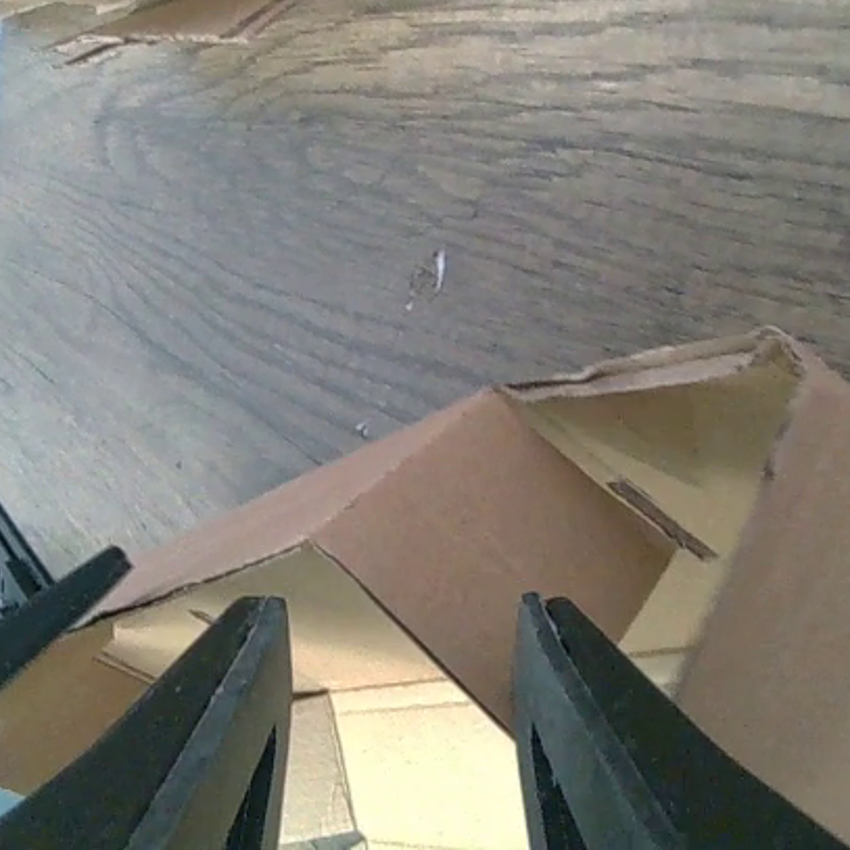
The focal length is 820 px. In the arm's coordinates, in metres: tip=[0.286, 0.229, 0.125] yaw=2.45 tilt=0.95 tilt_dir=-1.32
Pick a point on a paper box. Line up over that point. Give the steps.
Paper box: pixel (771, 629)
Spot straight below the gripper: (499, 617)
Error right in the image ≈ 0.029 m
Error up in the image ≈ 0.002 m
Image right, in the arm's axes = (cos(yaw), sin(yaw)) = (cos(2.45), sin(2.45)) = (-0.770, 0.638)
Image up, in the arm's axes = (-sin(yaw), cos(yaw)) = (-0.638, -0.770)
Move = error right * image right + error up * image up = 0.029 * (-0.770, 0.638) + 0.002 * (-0.638, -0.770) = (-0.024, 0.017) m
New position = tip + move = (0.286, 0.229) + (-0.024, 0.017) = (0.262, 0.246) m
Length of the move = sqrt((-0.024)^2 + 0.017^2) = 0.029 m
Already lined up (within 0.02 m)? 0.029 >= 0.02, so no
